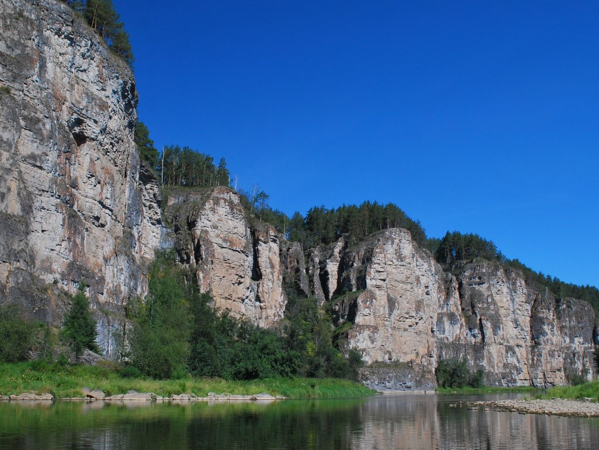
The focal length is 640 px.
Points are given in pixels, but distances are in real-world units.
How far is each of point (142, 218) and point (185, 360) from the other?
24.4 m

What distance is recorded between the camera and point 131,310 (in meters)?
65.7

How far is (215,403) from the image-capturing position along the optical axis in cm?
4440

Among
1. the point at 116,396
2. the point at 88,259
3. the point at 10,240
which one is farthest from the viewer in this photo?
the point at 88,259

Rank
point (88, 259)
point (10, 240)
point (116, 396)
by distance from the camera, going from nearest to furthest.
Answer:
point (116, 396) → point (10, 240) → point (88, 259)

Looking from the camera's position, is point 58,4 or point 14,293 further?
point 58,4

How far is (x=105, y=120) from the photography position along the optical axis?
67520 millimetres

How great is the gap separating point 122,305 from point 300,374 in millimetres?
21407

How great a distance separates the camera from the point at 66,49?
6342 centimetres

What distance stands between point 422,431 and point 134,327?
42.2 meters

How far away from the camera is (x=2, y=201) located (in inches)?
2062

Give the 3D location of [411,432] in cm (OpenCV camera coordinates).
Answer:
(434, 808, 2493)

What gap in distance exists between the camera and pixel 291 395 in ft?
197

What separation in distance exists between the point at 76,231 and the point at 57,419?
123ft

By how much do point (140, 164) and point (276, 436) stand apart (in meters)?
60.2

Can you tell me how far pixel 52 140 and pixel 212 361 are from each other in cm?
2596

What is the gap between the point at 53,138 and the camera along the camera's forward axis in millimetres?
58749

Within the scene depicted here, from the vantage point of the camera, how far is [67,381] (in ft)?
141

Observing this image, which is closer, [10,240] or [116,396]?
[116,396]

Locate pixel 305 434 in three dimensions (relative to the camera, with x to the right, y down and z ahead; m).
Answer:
(0.21, 7.52, 22.91)

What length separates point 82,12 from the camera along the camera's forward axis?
247ft

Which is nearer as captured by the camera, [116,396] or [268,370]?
[116,396]

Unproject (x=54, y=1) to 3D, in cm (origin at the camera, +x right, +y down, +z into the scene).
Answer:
(-2478, -2252, 6332)
